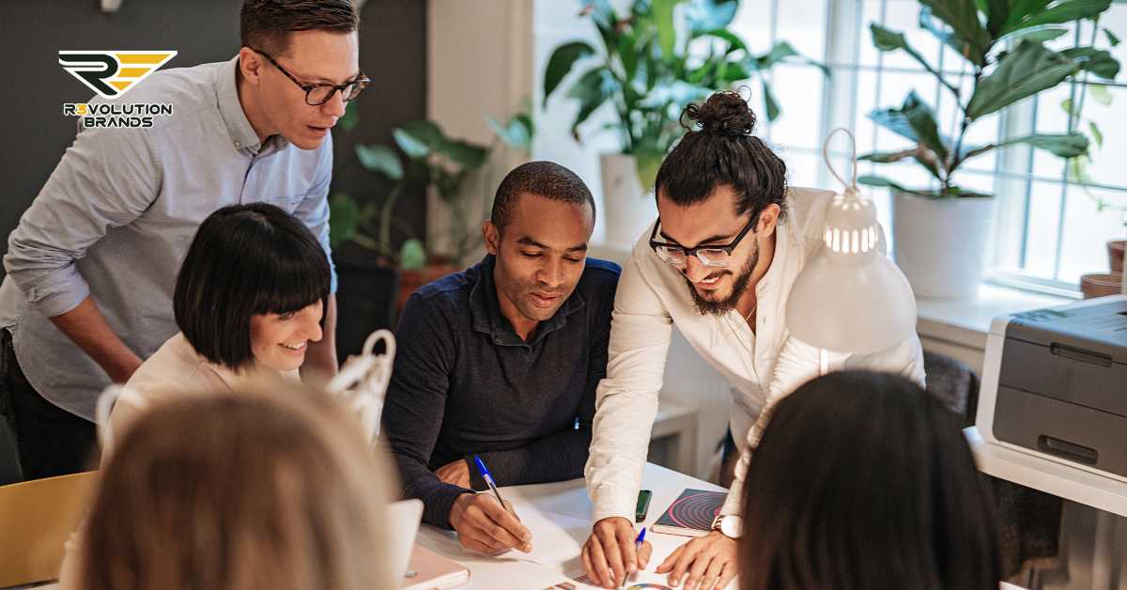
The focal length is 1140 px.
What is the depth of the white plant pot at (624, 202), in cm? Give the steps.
Edge pixels: (622, 153), (627, 251)
Actual size ~ 32.6 cm
Size in pixels = sqrt((627 - 622)**2 + (251 - 153)**2) = 98 px
Depth = focal length * actual size / size in pixels = 1140 * 32.6 / 98 = 379.2 cm
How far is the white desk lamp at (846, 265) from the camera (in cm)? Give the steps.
Edge pixels: (833, 129), (915, 342)
Actual size ~ 30.4 cm
Size in pixels = sqrt((915 - 833)**2 + (342 - 129)**2) = 228 px
Depth = focal length * actual size / size in pixels = 1140 * 30.4 / 228 = 152.0 cm
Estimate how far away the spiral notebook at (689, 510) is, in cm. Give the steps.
Edge pixels: (651, 529), (727, 493)
Actual size ~ 14.7 cm
Size in pixels = sqrt((727 - 651)**2 + (529 - 493)**2) = 84 px
Depth = focal length * actual size / size in pixels = 1140 * 14.7 / 84 = 199.5 cm
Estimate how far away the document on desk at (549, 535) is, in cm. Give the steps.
Edge pixels: (512, 505), (585, 522)
Actual size ~ 12.7 cm
Size in pixels = sqrt((585 - 512)**2 + (522 - 505)**2) = 75 px
Depth = focal length * actual size / size in pixels = 1140 * 12.7 / 75 = 193.0 cm
